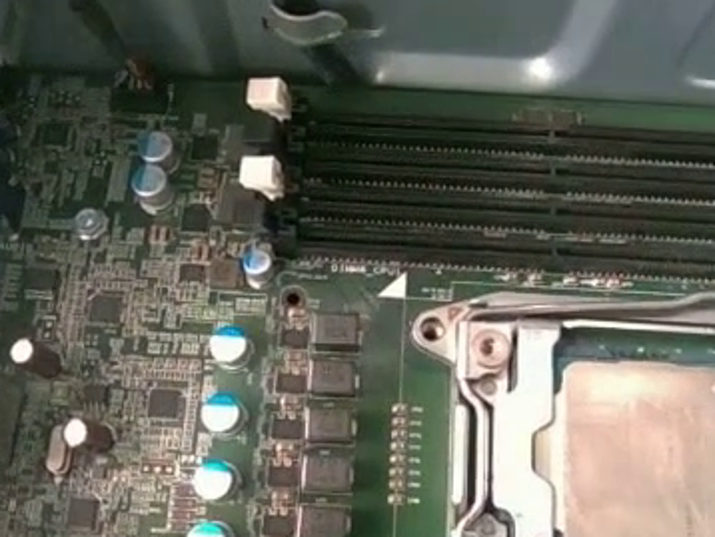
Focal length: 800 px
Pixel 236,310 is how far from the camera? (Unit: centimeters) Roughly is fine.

18

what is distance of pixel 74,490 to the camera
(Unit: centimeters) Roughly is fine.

17

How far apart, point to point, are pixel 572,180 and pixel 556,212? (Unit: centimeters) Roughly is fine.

1

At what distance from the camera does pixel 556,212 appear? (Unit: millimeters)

188

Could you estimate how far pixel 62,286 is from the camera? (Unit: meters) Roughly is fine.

0.18

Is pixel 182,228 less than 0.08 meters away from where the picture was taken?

nope

